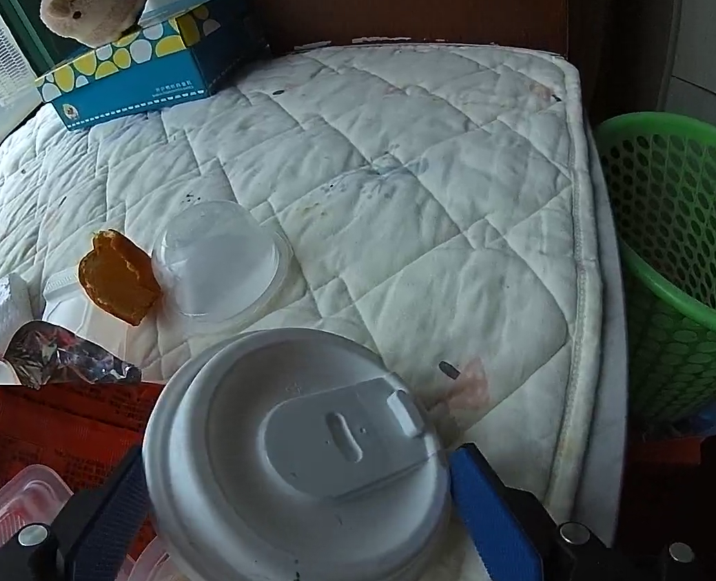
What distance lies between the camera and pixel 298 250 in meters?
0.208

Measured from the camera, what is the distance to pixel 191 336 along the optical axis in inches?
7.38

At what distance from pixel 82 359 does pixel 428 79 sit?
0.966ft

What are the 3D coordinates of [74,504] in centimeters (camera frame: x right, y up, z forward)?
(-6.1, -4.6, 6.8)

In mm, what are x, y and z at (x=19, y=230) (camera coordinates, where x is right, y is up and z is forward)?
(-306, 66, 296)

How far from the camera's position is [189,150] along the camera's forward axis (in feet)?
0.965

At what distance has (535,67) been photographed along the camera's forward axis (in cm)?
28.8

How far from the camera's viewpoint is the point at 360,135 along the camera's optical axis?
0.258 meters

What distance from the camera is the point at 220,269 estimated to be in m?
0.200

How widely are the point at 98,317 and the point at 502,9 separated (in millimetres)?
396

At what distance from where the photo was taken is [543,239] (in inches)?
7.32

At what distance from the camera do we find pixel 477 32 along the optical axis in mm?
329

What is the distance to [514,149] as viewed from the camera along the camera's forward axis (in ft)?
0.744

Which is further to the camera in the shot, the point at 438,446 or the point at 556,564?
the point at 438,446

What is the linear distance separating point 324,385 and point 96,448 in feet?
0.291

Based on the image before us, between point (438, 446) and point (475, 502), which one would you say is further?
point (438, 446)

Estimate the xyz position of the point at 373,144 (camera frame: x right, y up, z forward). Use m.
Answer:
(0.011, 0.089, 0.250)

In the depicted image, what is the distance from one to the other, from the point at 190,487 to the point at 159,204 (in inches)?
8.74

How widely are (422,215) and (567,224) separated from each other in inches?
2.89

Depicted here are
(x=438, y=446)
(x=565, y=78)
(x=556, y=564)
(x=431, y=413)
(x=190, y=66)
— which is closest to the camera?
(x=556, y=564)

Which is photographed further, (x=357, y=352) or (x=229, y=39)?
(x=229, y=39)

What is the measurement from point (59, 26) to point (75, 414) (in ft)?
1.125

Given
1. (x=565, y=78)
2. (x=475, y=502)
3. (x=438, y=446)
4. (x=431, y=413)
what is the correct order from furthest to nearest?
(x=565, y=78) > (x=431, y=413) > (x=438, y=446) > (x=475, y=502)
